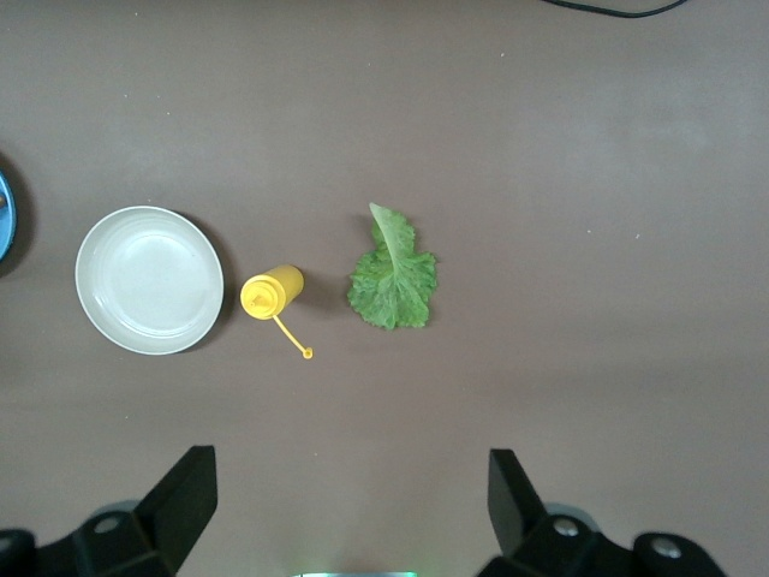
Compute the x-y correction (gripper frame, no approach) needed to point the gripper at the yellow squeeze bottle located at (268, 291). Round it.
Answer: 11 centimetres left and 2 centimetres up.
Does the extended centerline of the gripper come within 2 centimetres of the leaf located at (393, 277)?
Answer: No
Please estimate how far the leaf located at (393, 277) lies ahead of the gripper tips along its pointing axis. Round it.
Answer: Around 45 centimetres forward.
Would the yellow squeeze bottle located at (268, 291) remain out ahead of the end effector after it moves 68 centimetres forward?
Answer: No
